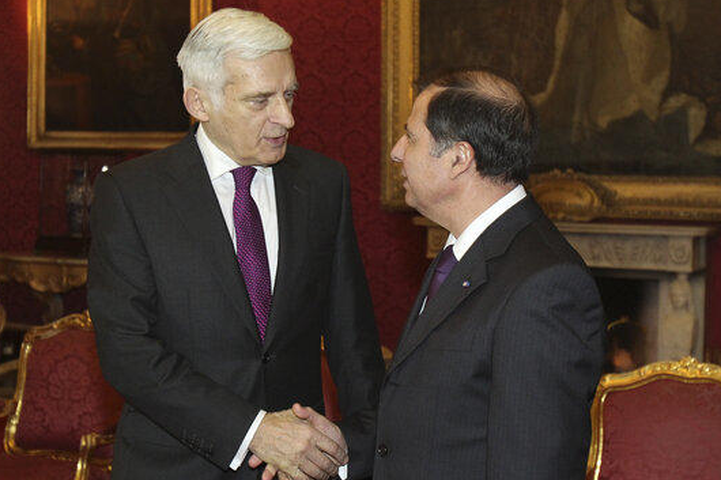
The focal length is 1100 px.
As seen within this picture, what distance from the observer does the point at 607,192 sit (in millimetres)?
6720

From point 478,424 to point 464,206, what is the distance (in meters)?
0.40

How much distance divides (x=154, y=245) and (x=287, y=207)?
12.5 inches

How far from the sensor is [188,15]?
7879mm

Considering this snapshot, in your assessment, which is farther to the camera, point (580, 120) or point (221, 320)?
point (580, 120)

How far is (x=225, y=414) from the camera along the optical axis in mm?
2169

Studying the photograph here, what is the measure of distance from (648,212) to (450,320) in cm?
495

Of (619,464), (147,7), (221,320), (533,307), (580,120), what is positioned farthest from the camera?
(147,7)

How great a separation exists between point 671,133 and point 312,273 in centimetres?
462

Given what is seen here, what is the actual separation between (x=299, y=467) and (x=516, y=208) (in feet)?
2.21

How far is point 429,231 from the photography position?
7042mm

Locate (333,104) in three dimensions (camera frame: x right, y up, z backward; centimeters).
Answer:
(-18, 94, -758)

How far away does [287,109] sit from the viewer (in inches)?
92.1

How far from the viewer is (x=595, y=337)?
1.84 m

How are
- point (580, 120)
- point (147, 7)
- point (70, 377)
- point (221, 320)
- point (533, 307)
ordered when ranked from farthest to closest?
point (147, 7)
point (580, 120)
point (70, 377)
point (221, 320)
point (533, 307)

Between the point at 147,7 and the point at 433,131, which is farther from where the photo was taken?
the point at 147,7

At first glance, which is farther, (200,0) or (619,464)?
(200,0)

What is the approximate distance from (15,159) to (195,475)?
6.96 metres

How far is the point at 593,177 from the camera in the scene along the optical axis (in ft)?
22.2

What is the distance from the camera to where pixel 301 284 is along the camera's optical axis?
2389 mm

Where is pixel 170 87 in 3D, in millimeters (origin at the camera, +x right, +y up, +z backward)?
(-1397, 1122, -8006)

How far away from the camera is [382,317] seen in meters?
7.54

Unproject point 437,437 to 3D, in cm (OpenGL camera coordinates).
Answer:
(13, -34, -192)
